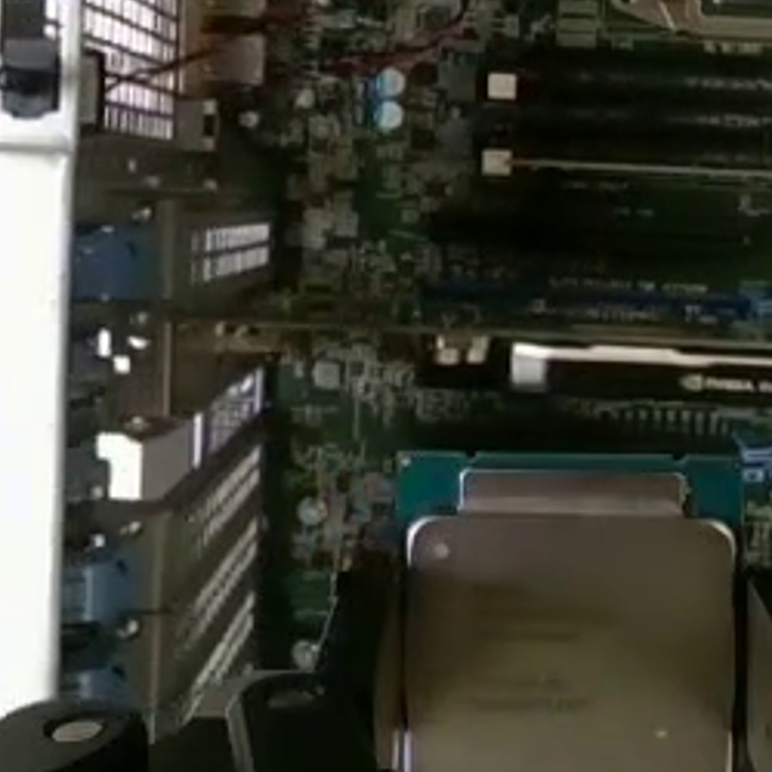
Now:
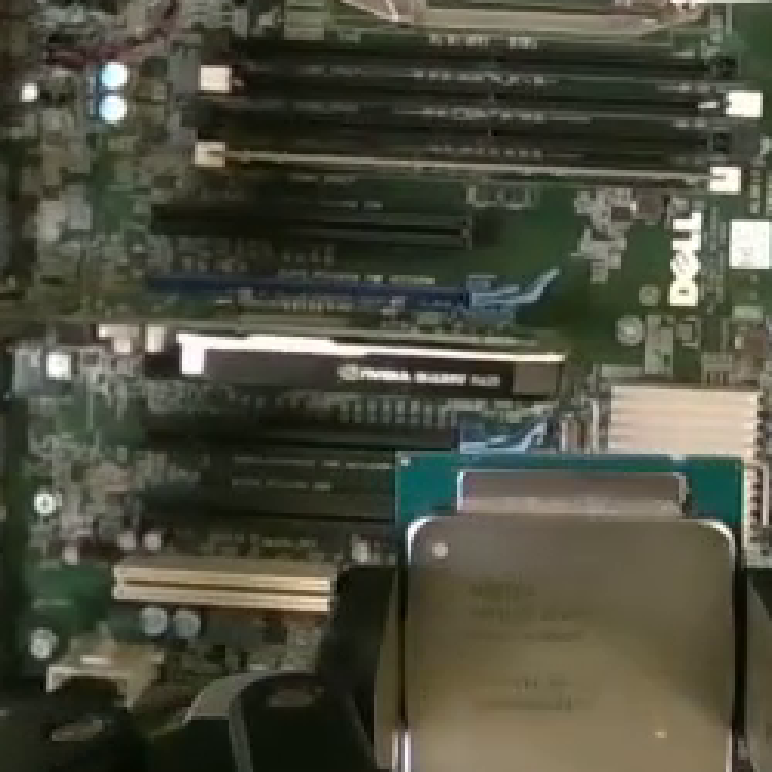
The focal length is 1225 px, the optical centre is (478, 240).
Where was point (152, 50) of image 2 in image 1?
[423, 57]
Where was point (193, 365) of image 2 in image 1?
[530, 376]
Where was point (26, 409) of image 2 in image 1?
[289, 418]
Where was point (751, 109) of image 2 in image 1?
out of view
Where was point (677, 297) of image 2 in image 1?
out of view
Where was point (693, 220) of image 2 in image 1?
out of view
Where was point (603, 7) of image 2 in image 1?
out of view
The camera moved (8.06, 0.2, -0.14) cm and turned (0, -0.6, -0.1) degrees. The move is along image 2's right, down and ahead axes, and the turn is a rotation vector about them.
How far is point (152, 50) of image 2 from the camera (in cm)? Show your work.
In image 1: (423, 57)
Lens distortion: small
With the camera's turn undone = (423, 57) rotated by (0, 0.6, 0.1) degrees = (436, 57)
Shift in x = 436 − 152 = 284 px
Pixels from centre = 436 − 478 = -42 px
Depth = (focal length × move right − pixels from centre × move ahead) / shift = (1225 × 8.06 − (-42) × (-0.14)) / 284 = (9873.5 − 5.88) / 284 = 9867.62 / 284 = 34.7 cm
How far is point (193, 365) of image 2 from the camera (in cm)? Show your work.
In image 1: (530, 376)
Lens distortion: small
With the camera's turn undone = (530, 376) rotated by (0, 0.6, 0.1) degrees = (543, 376)
Shift in x = 543 − 193 = 350 px
Pixels from centre = 543 − 478 = 65 px
Depth = (focal length × move right − pixels from centre × move ahead) / shift = (1225 × 8.06 − 65 × (-0.14)) / 350 = (9873.5 − (-9.1)) / 350 = 9882.6 / 350 = 28.2 cm
